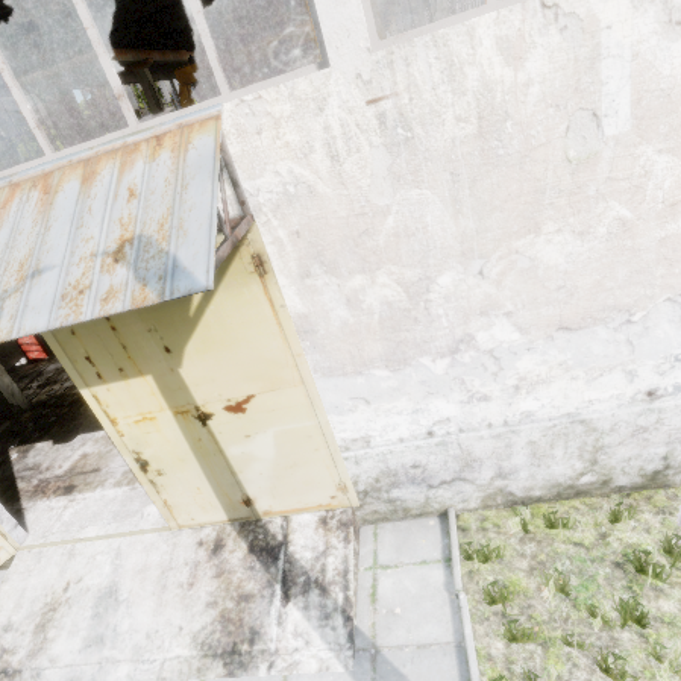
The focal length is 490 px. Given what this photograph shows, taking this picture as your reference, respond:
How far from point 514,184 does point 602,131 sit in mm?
757

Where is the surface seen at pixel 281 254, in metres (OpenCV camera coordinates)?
(-0.59, -0.84, 4.82)

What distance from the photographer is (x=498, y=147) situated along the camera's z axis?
4228 millimetres

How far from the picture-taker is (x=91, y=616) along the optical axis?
20.8 feet

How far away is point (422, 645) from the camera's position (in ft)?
16.6

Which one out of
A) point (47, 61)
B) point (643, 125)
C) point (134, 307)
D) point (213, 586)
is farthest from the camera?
point (47, 61)

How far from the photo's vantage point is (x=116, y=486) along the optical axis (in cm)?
835

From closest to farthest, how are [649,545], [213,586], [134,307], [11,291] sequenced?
1. [134,307]
2. [11,291]
3. [649,545]
4. [213,586]

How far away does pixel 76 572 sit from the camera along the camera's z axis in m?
6.94

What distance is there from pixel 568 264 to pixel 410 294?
1.50 m

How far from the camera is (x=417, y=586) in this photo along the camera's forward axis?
5677 millimetres

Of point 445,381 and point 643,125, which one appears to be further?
point 445,381

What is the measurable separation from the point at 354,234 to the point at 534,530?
4.23 metres

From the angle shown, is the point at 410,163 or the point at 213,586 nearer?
the point at 410,163

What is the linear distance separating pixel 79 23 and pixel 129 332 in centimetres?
2164

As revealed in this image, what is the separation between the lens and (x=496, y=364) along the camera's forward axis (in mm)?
5262

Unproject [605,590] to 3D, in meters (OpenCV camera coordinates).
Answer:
(2.81, 2.66, 5.08)

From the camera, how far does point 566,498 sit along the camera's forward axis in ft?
20.2

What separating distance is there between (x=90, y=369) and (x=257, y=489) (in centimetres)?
260

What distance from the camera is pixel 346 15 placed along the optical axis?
385 cm

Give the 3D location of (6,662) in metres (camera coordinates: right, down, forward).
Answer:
(-4.45, 4.29, 6.19)

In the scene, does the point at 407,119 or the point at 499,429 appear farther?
the point at 499,429

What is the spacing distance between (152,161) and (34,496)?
7.61 meters
